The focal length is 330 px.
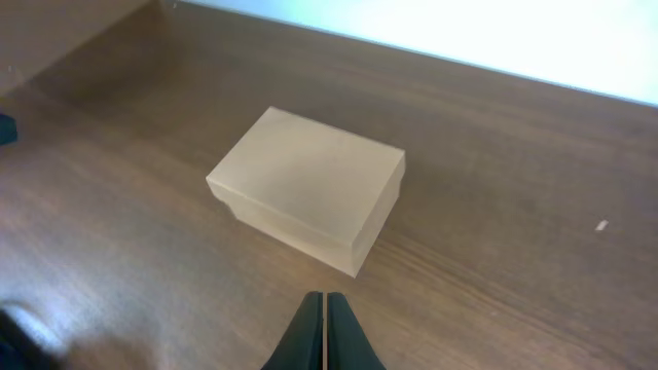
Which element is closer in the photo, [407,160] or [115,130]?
[407,160]

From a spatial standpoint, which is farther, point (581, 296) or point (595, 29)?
point (595, 29)

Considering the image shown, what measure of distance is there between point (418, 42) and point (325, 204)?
0.45 m

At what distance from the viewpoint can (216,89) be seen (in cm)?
66.2

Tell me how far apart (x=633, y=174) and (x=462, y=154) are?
0.22 m

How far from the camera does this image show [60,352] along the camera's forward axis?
15.72 inches

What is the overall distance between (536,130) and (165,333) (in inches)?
23.28

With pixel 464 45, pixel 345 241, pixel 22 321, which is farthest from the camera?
pixel 464 45

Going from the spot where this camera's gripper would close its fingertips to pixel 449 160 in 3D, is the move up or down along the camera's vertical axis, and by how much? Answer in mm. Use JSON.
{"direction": "up", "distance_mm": 69}

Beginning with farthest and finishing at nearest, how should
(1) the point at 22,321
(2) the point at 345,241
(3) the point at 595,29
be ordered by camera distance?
(3) the point at 595,29 > (1) the point at 22,321 > (2) the point at 345,241

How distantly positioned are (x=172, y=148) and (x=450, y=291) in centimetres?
49.2

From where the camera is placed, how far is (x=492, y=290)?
384 millimetres

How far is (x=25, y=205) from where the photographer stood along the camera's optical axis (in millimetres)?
543

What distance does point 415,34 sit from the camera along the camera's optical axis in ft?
2.09

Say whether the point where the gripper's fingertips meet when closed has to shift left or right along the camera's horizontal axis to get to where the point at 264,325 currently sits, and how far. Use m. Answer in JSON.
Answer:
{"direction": "left", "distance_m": 0.072}

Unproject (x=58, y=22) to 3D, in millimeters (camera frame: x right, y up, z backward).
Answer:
(-641, 388, -791)

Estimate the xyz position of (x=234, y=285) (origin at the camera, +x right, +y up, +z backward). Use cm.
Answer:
(-11.6, -12.9, -42.4)

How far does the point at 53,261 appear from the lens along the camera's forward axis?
1.555ft

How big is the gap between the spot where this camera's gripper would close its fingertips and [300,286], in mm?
333

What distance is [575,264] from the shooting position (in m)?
0.39

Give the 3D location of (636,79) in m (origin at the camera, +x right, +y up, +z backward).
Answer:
(0.474, 0.159, -0.504)

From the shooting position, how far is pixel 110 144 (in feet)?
1.98

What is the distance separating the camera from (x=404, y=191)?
47.4cm

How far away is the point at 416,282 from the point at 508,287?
0.339 ft

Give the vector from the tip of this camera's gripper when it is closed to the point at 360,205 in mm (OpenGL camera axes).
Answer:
(36, 13, -255)

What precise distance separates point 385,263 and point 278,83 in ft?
1.35

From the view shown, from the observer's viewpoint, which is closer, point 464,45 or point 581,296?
point 581,296
